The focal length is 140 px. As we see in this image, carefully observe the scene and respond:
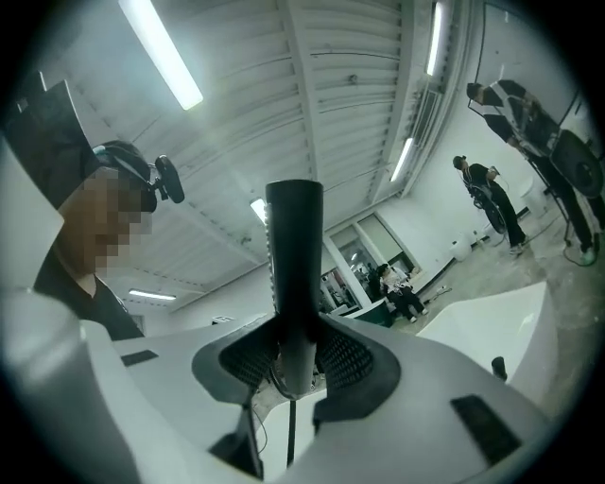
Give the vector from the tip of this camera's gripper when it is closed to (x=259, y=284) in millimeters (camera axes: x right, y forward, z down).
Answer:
(-1070, 3409, 972)

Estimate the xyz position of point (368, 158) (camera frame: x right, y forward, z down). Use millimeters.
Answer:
(1281, 2345, -1651)

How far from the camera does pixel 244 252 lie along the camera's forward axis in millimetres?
2780

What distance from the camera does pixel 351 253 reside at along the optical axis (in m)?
3.679

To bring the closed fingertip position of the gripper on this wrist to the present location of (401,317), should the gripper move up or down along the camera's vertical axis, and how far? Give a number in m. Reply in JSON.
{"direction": "down", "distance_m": 1.376}

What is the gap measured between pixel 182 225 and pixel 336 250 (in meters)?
3.318

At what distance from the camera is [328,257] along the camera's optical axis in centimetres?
369.9

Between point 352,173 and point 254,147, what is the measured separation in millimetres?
1915

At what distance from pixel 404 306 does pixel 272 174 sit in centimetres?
299.6

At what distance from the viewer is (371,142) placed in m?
2.035

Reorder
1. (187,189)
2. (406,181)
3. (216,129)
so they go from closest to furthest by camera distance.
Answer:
(216,129) → (187,189) → (406,181)

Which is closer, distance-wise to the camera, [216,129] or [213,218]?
[216,129]

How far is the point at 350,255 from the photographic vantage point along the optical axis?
3.664 meters

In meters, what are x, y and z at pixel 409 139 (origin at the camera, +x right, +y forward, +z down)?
(1.957, 1.851, -1.896)

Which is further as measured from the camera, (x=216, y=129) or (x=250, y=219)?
(x=250, y=219)

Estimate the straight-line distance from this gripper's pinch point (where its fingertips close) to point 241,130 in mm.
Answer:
1754

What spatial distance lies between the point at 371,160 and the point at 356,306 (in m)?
3.322

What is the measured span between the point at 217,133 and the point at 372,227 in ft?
12.823

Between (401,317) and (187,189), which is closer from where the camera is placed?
(187,189)

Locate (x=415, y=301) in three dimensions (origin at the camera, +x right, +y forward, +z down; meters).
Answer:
(1.936, 1.944, 0.965)

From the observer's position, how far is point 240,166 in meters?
1.523

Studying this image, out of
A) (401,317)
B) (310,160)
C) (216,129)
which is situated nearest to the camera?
(216,129)

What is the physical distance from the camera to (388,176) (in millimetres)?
2890

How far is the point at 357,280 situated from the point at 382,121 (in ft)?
10.988

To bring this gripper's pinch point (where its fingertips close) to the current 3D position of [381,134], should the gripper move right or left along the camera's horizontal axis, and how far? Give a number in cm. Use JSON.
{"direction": "right", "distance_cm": 141.7}

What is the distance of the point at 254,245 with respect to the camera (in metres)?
2.998

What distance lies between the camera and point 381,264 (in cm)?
328.2
